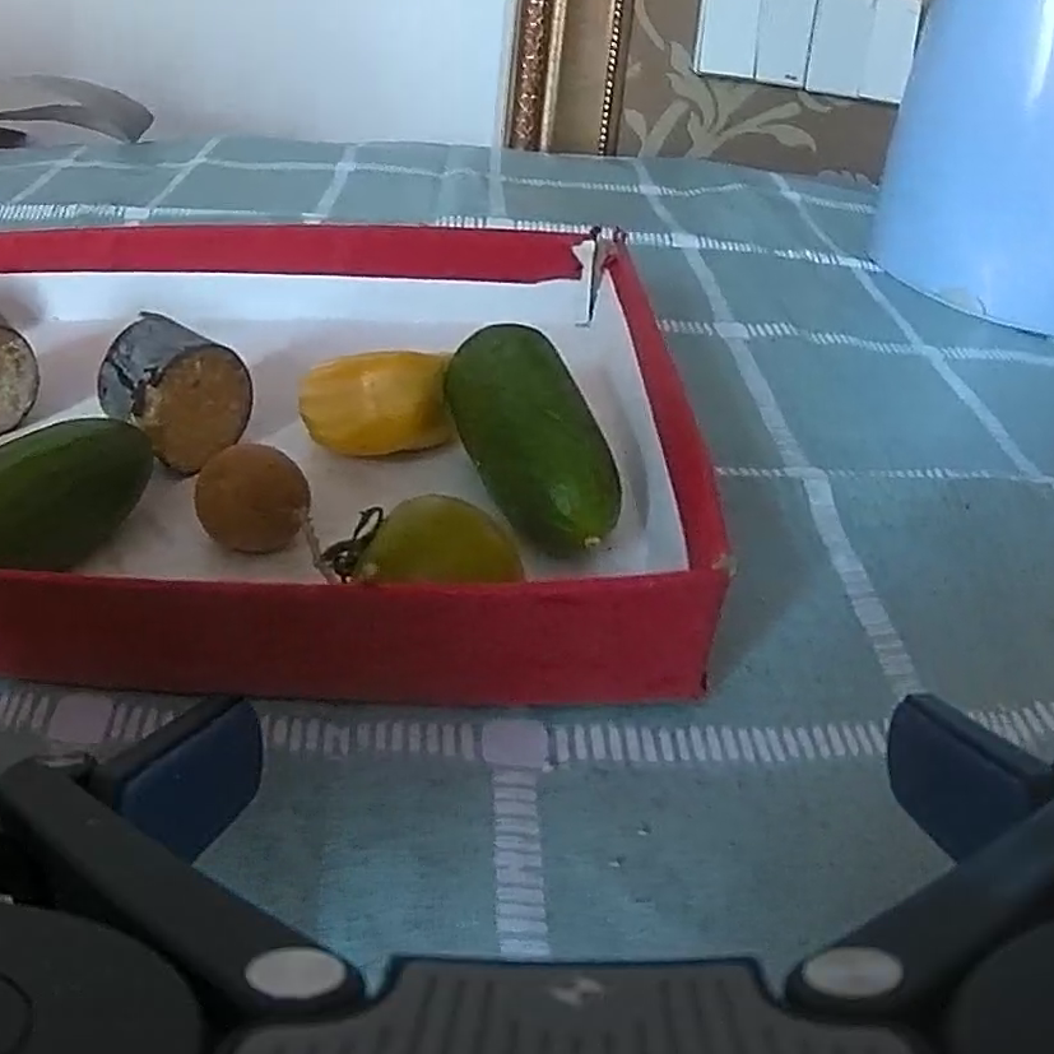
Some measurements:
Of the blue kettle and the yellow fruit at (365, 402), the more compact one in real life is the yellow fruit.
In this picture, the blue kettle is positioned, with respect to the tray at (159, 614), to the right.
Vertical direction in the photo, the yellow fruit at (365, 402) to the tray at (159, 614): down.
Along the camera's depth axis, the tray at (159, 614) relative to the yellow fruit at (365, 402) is closer.
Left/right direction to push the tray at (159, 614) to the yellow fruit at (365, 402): right.
